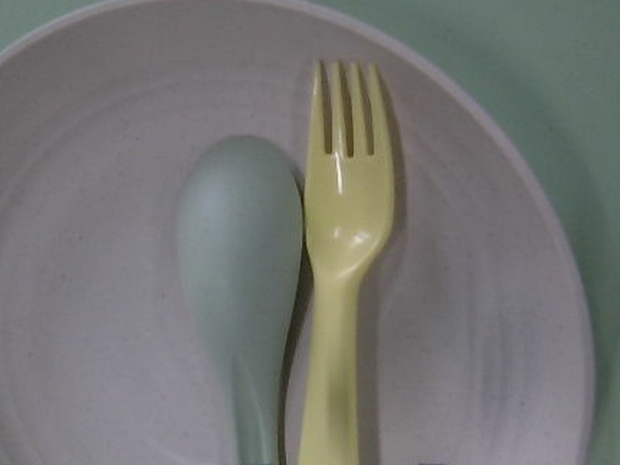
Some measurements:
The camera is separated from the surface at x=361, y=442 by 19.2 centimeters.
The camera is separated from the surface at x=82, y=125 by 18.9 centimeters.
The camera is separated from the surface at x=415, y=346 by 18.7 centimeters.
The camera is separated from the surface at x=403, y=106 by 17.0 centimeters.
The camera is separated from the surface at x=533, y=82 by 18.0 centimeters.
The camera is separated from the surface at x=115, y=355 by 20.1 centimeters.
